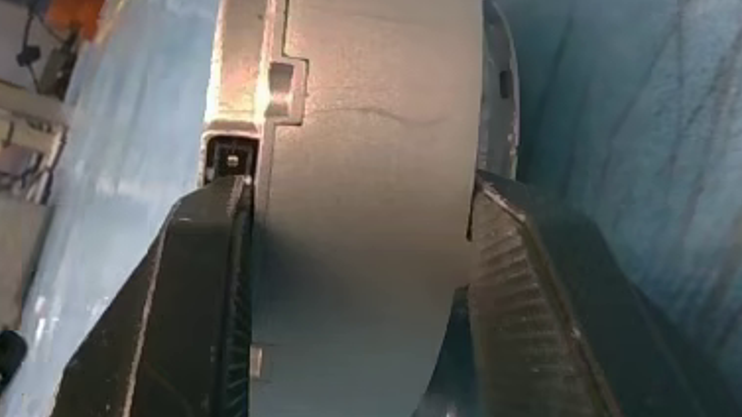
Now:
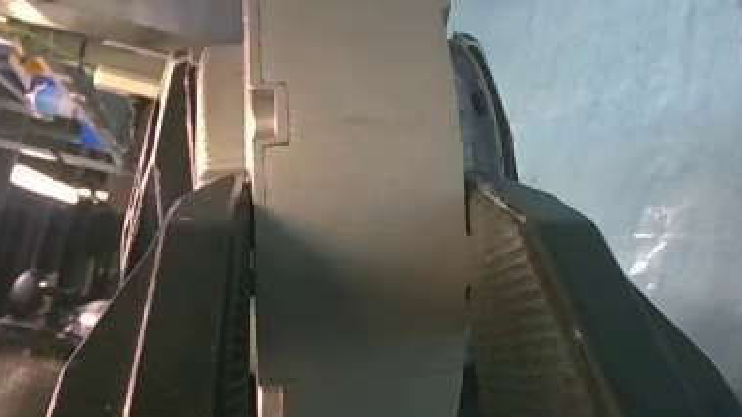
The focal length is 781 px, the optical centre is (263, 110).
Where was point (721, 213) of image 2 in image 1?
hidden
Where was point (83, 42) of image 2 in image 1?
out of view
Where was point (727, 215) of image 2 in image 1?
hidden
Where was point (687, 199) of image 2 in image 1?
hidden
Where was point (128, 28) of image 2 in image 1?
out of view
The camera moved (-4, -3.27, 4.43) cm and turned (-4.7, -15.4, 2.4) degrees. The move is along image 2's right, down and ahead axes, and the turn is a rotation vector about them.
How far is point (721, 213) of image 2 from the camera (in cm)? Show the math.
Same point in image 1: hidden, so can't triangulate
Depth by eye ≈ 19.1 cm
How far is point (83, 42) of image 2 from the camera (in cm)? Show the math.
Same point in image 1: out of view, so can't triangulate
Depth by eye ≈ 106.5 cm
